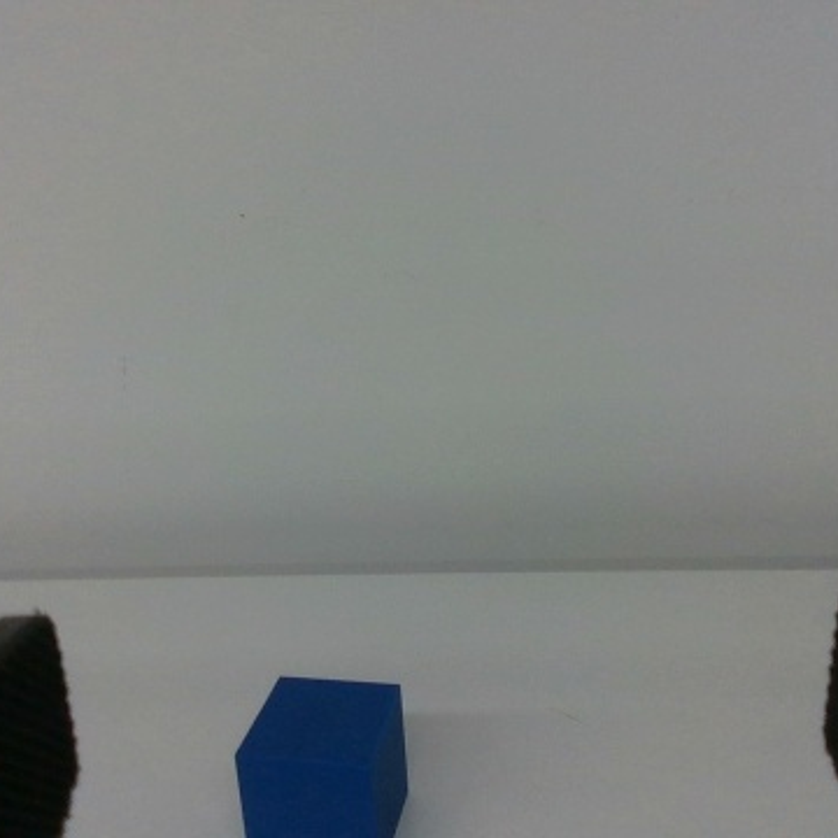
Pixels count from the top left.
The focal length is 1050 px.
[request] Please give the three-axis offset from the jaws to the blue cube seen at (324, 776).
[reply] left 37 mm; down 174 mm; forward 207 mm
